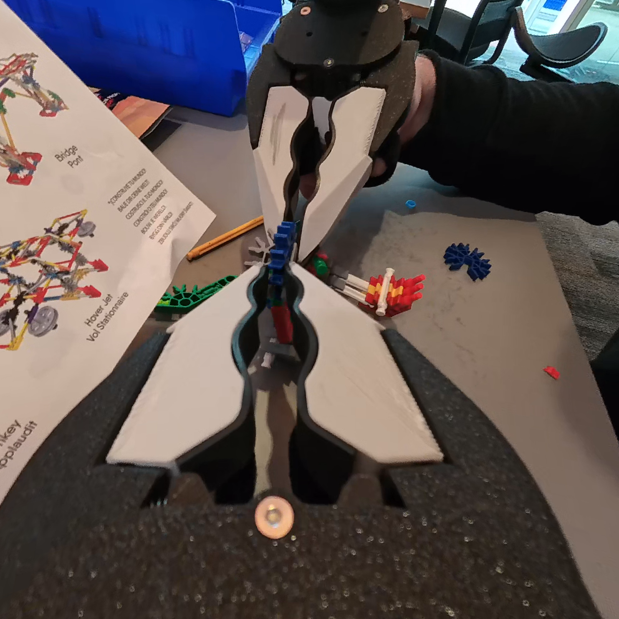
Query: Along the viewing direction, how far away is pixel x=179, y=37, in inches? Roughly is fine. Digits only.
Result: 12
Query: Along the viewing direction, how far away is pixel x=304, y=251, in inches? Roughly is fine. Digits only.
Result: 7
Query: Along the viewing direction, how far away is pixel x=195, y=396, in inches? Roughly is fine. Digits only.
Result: 3
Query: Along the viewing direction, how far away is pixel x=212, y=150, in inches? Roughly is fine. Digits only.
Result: 13
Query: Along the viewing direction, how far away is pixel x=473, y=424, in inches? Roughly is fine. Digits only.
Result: 3
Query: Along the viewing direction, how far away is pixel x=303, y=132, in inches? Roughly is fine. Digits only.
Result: 7
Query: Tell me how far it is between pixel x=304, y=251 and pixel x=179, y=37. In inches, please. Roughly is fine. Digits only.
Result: 11
